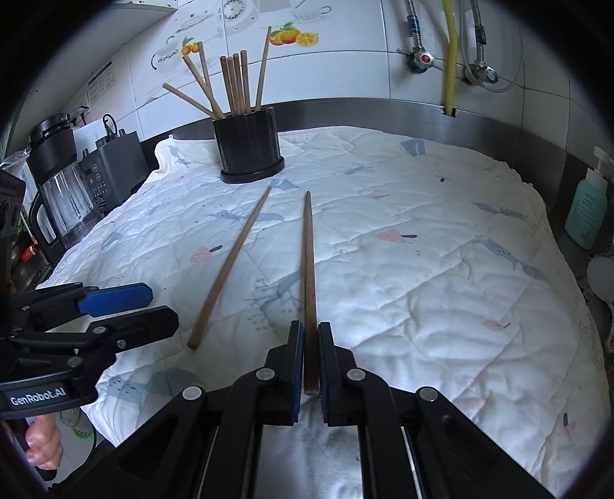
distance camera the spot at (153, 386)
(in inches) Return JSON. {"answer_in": 4.4}
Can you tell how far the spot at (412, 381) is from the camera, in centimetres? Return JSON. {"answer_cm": 10.2}
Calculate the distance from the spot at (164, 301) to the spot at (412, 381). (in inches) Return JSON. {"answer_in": 7.3}
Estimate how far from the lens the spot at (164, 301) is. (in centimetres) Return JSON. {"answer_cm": 16.7}
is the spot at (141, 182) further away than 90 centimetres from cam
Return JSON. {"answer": false}
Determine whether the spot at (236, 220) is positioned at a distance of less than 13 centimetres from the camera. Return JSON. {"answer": false}
